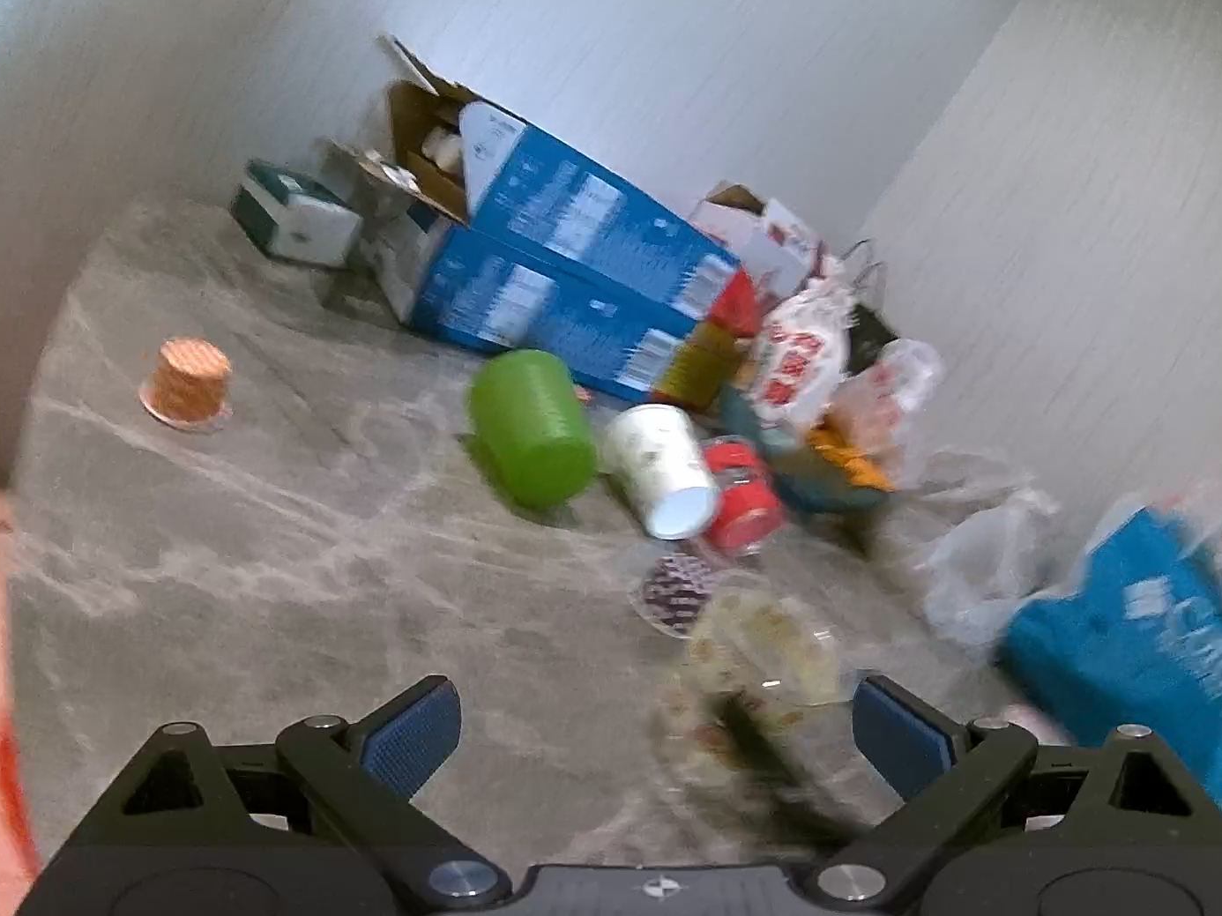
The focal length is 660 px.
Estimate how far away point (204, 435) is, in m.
0.259
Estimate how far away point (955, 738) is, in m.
0.101
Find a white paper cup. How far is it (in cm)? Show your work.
Pixel: (652, 455)
Endpoints: (633, 408), (687, 538)
Size in pixels = √((687 − 633)² + (538 − 408)²) = 141 px
Physical size ≈ 10.2 cm
Distance = focal length × physical size / size in pixels = 660 × 10.2 / 141 = 47.7 cm
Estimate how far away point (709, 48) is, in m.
0.731
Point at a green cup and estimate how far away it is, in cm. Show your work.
Pixel: (525, 412)
Endpoints: (482, 449), (583, 408)
Size in pixels = √((583 − 482)² + (449 − 408)²) = 109 px
Physical size ≈ 6.5 cm
Distance = focal length × physical size / size in pixels = 660 × 6.5 / 109 = 39.4 cm
